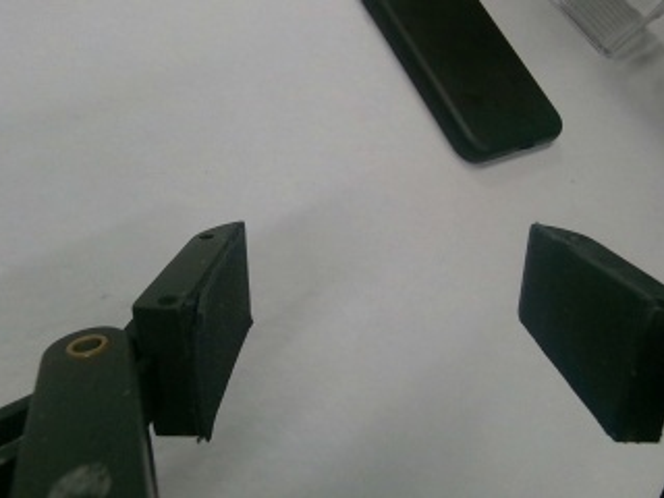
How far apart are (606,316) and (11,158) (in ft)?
0.556

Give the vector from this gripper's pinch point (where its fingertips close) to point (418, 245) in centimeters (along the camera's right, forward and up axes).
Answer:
(2.4, 7.6, 0.3)

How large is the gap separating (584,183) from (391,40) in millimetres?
131

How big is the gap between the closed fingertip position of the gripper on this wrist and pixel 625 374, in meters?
0.056

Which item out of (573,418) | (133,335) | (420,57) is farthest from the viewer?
(420,57)

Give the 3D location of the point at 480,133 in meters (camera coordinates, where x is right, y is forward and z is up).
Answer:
(0.071, 0.215, 0.055)

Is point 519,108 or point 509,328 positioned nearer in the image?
point 509,328

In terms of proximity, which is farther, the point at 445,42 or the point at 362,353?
the point at 445,42

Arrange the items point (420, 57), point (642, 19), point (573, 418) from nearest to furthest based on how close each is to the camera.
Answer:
point (573, 418)
point (420, 57)
point (642, 19)

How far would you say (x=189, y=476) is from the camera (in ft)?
0.415

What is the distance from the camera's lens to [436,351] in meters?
0.170

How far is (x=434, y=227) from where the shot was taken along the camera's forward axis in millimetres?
195

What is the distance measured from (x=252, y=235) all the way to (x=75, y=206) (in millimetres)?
57

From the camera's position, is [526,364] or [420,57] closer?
[526,364]

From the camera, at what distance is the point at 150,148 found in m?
0.163

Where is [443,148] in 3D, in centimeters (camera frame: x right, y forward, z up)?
(5.4, 21.6, 4.9)

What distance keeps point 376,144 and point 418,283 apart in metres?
0.066

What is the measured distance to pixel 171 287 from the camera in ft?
0.245

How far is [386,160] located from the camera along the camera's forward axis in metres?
0.200

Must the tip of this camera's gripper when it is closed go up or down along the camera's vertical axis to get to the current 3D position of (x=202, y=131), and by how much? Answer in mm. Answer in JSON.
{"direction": "up", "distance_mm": 47}

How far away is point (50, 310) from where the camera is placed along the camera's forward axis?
0.131 meters

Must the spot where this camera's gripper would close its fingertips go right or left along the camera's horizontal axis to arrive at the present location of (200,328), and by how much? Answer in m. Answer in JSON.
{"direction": "left", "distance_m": 0.033}

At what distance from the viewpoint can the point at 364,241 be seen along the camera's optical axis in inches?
7.02

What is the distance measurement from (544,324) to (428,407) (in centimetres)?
7.5

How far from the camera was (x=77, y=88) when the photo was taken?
162mm

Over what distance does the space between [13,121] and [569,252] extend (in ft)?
0.557

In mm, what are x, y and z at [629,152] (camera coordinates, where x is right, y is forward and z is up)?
(185, 274, 60)
